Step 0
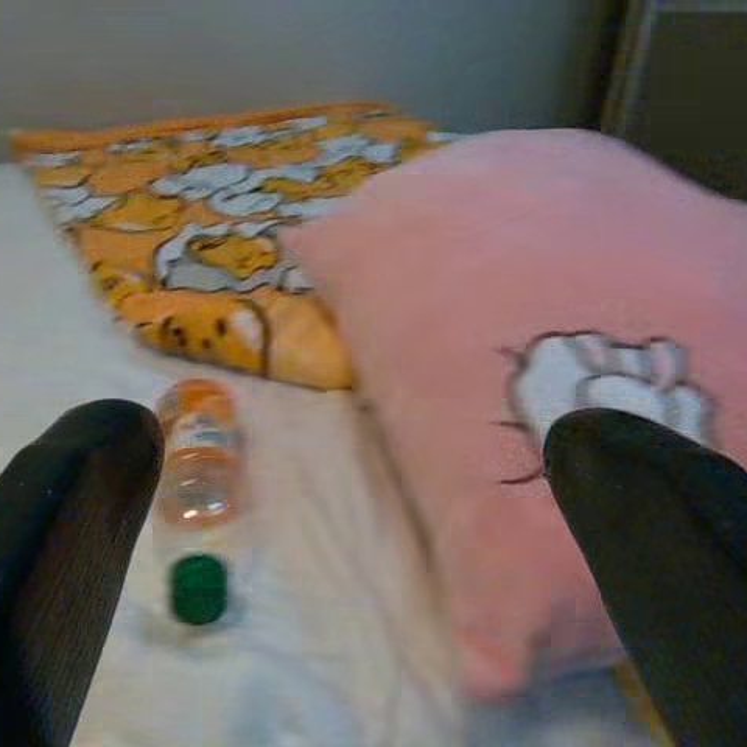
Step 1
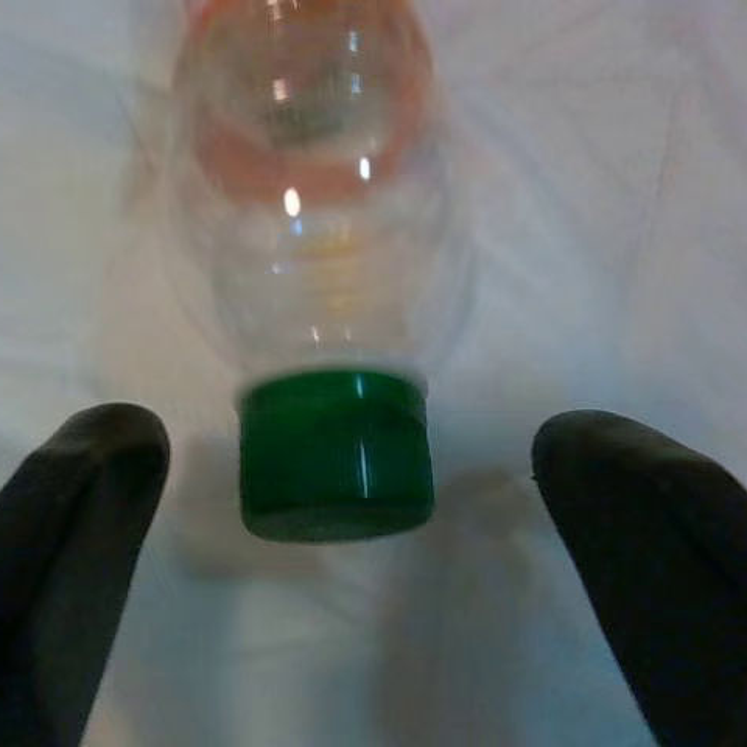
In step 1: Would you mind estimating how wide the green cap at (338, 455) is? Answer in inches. approximately 1.2 inches
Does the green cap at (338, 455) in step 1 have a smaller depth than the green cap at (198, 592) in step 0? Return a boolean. true
